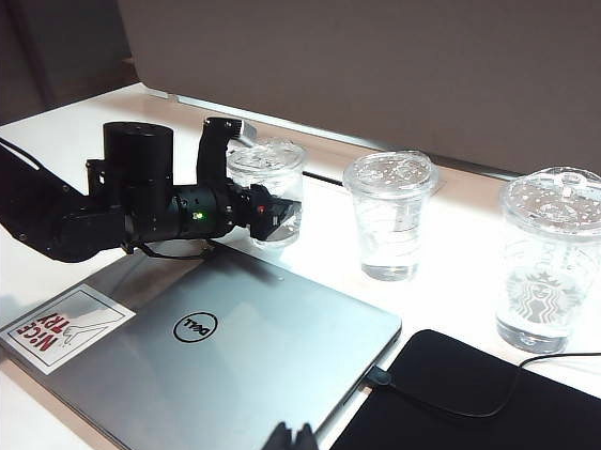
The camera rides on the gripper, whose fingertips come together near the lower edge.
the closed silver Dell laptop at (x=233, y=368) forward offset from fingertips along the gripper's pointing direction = 241 millimetres
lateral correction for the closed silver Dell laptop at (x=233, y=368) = Left
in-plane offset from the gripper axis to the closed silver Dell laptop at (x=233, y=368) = 89 millimetres to the left and 219 millimetres down
